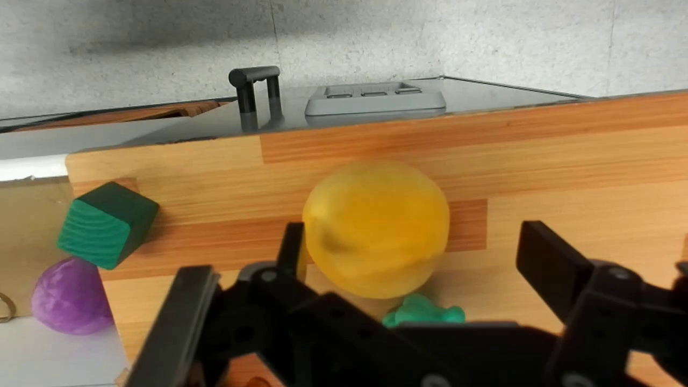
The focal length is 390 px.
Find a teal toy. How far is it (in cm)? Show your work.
Location: (110, 215)
Edges: (89, 262), (124, 187)
Size in the image = √((124 - 89)² + (262 - 187)²) = 83 px
Physical size ≈ 4.3 cm
Depth = focal length · physical size / size in the image = 390 · 4.3 / 83 = 20.2 cm
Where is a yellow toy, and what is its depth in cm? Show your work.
Location: (376, 210)
Edges: (375, 162), (375, 298)
Size in the image = 298 - 162 = 136 px
Physical size ≈ 6.6 cm
Depth = focal length · physical size / size in the image = 390 · 6.6 / 136 = 18.9 cm
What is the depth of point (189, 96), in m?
0.774
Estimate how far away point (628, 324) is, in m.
0.090
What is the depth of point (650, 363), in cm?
23.6
